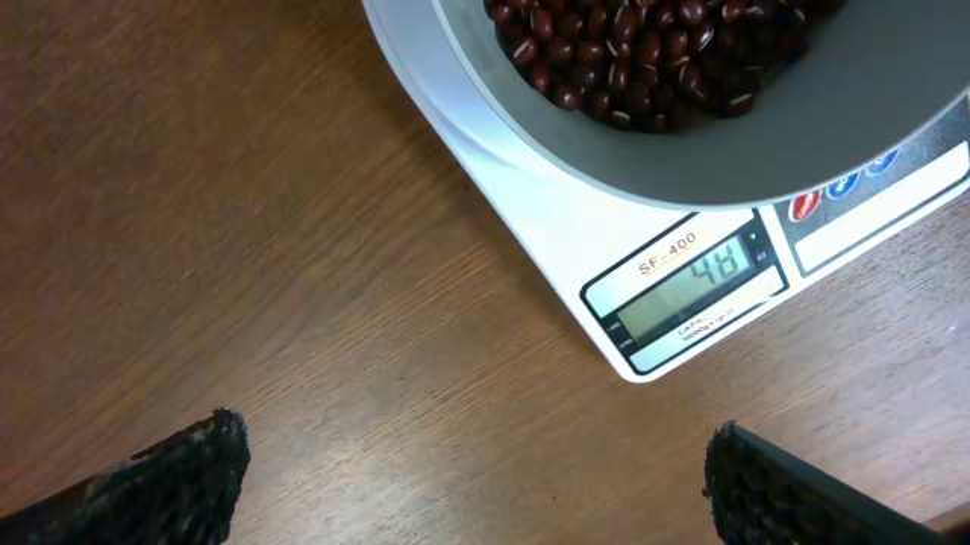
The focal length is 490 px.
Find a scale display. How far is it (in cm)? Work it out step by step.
Position in the image: (722, 264)
Edge pixels: (625, 325), (746, 250)
Size in pixels = √((746 - 625)² + (325 - 250)²) = 142 px
Physical size ≈ 5.2 cm
Distance = focal length × physical size / size in pixels = 490 × 5.2 / 142 = 17.9 cm
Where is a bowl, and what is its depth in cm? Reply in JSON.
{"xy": [881, 76], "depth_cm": 10.6}
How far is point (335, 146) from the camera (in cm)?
17.3
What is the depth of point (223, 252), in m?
0.185
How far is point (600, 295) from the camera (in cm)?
17.9
